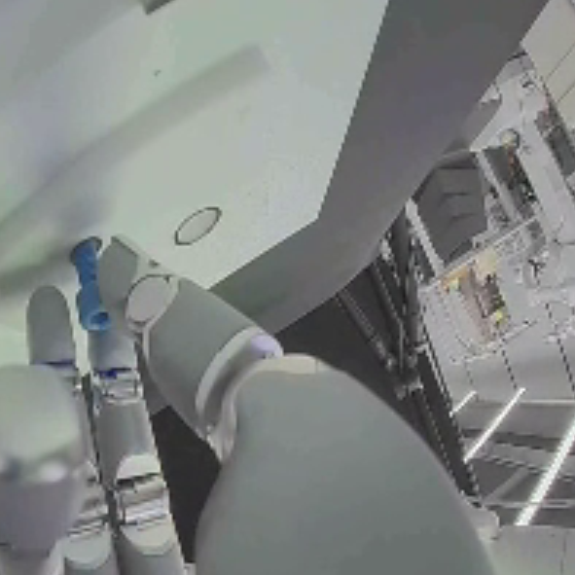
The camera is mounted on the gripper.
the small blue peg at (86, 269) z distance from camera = 12 centimeters
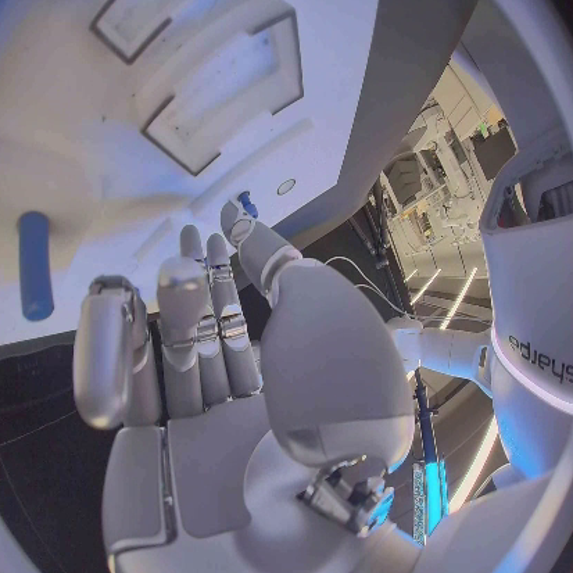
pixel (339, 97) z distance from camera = 11 centimeters
